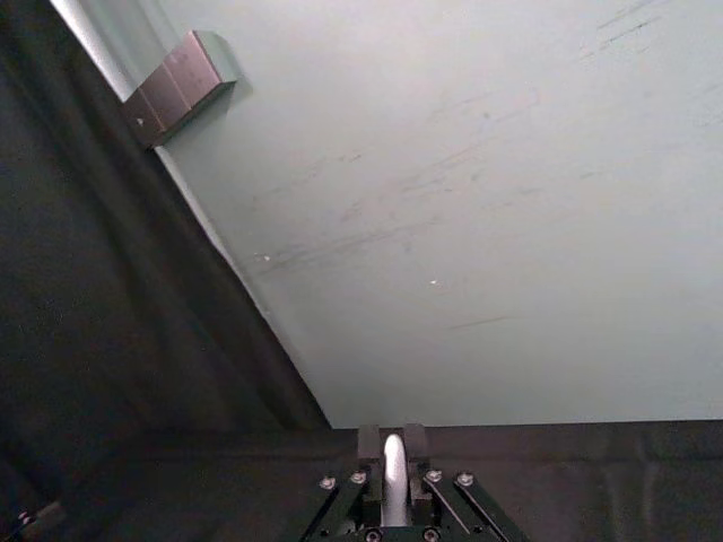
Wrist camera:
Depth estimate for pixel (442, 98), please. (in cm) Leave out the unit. 60.6
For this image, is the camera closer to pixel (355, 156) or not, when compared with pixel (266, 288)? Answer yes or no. Yes.
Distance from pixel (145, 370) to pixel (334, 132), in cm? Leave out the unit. 60.2
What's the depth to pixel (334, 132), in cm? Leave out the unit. 70.5
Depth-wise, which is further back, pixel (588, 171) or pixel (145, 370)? pixel (145, 370)
